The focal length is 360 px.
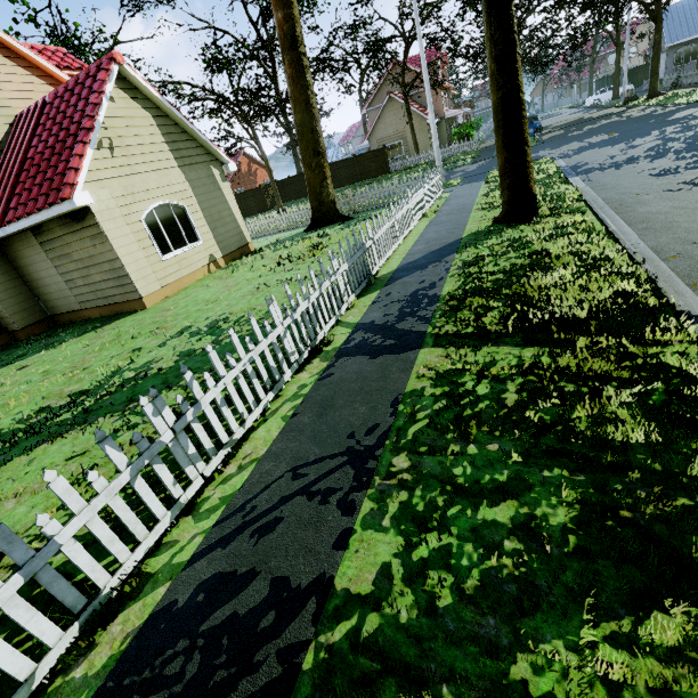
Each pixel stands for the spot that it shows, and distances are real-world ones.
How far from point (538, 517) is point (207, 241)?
13841mm

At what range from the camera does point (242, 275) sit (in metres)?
11.5

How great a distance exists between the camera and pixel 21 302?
1252 centimetres

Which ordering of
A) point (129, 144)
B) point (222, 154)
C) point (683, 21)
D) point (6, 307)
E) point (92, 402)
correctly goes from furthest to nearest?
point (683, 21) > point (222, 154) > point (6, 307) > point (129, 144) > point (92, 402)

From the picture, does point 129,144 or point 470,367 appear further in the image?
point 129,144

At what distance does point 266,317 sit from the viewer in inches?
287

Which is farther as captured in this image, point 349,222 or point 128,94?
point 349,222

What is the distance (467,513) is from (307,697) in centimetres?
141

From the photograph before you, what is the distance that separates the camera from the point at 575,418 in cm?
309

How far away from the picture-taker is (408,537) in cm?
246

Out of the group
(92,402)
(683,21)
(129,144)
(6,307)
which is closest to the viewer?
(92,402)

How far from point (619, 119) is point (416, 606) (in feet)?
101

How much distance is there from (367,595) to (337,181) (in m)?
38.8

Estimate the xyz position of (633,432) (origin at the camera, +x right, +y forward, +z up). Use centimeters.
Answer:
(223, 284, -66)

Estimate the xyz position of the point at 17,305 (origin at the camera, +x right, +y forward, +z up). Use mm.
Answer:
(-11161, 12426, 1486)

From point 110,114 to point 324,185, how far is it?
7.69 m

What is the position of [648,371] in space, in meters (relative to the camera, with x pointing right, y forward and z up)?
(2.78, 3.36, -0.20)

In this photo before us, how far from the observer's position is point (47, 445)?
198 inches

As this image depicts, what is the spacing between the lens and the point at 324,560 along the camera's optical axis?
254 centimetres

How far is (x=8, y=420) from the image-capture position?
6.35 m

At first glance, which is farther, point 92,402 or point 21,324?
point 21,324

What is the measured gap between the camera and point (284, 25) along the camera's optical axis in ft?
43.7

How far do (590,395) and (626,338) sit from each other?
1.23 metres
